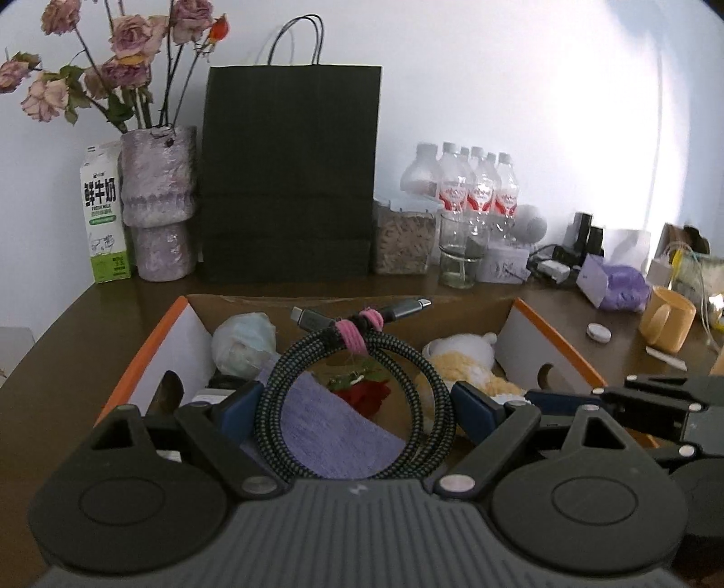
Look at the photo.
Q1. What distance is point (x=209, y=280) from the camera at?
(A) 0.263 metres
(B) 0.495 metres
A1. (B) 0.495 metres

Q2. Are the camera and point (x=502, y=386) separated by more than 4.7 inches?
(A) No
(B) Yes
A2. (B) Yes

